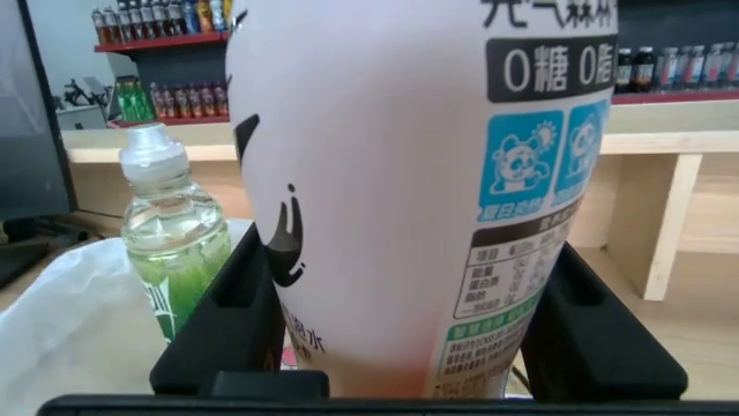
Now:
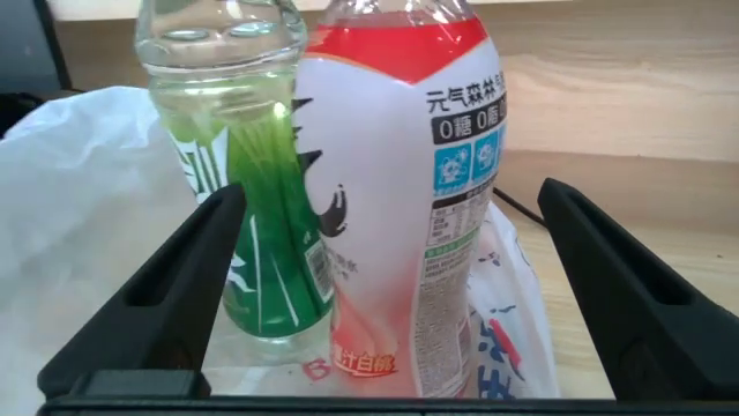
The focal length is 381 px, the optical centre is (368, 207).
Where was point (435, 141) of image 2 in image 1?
moved
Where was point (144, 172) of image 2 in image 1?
[127, 288]
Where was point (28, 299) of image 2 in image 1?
[42, 382]
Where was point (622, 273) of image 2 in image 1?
on the gripper
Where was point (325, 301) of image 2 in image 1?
hidden
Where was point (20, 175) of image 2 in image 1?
[46, 300]
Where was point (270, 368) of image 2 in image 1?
out of view
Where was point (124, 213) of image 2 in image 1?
[111, 316]
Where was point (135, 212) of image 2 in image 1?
[119, 314]
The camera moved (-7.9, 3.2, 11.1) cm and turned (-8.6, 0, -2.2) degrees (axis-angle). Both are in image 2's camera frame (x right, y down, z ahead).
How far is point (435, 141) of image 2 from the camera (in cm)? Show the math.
In image 1: it moved, so can't triangulate
Depth by eye: about 9.1 cm
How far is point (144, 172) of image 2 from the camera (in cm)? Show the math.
In image 1: (127, 288)
Lens distortion: small
With the camera's turn undone = (127, 288) rotated by (8.6, 0, 2.2) degrees = (130, 221)
Parallax in y = 221 - 172 = 49 px
Pixels from centre = 221 - 207 = 14 px
Depth = (focal length * move down - pixels from centre * move ahead) / parallax = (381 * 3.2 - 14 * 11.1) / 49 = (1219.2 - 155.4) / 49 = 1063.8 / 49 = 21.7 cm
